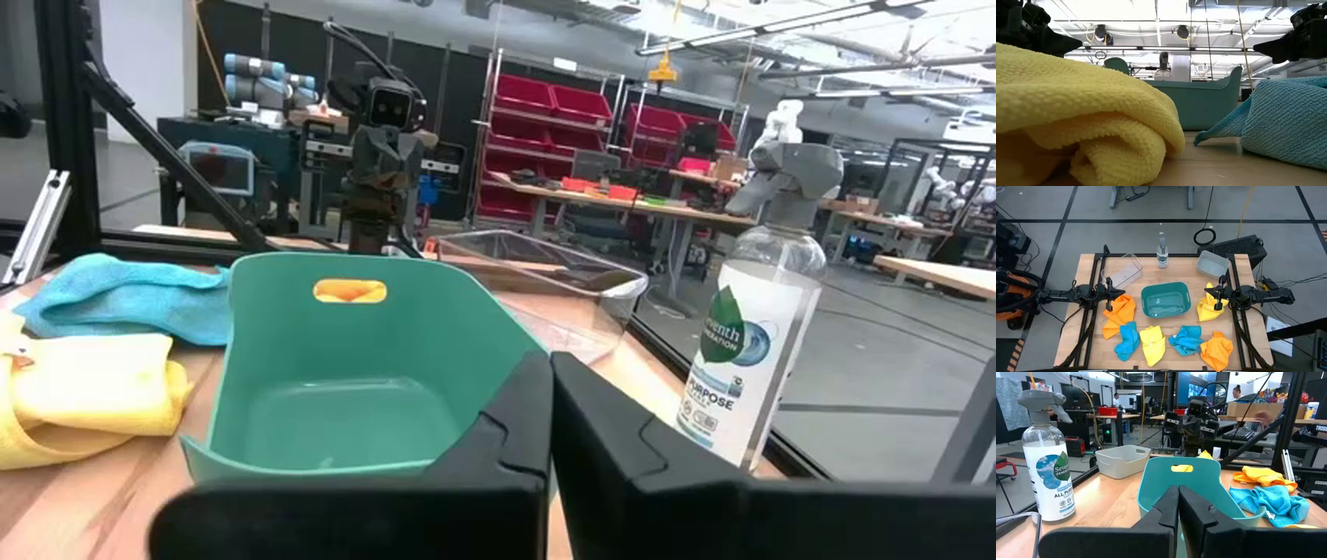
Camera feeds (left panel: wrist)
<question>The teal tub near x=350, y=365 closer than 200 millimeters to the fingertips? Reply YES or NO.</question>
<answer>NO</answer>
